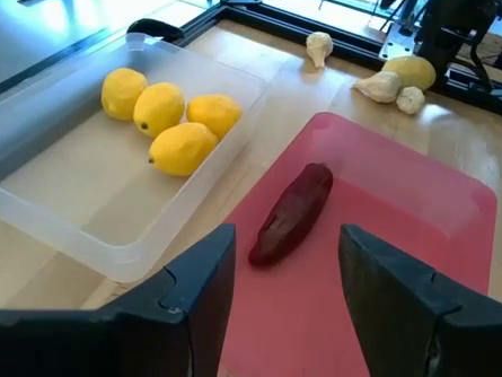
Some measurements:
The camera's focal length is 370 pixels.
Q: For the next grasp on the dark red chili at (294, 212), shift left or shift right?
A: right
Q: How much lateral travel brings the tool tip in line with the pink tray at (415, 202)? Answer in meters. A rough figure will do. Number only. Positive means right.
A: 0.16
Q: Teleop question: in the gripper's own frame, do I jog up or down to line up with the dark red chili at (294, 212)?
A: down
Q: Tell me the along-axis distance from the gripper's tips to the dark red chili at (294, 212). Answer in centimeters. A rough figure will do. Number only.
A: 20
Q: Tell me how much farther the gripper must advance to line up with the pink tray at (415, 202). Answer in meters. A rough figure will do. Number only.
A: 0.25
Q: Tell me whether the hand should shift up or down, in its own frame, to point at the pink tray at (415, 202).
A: down
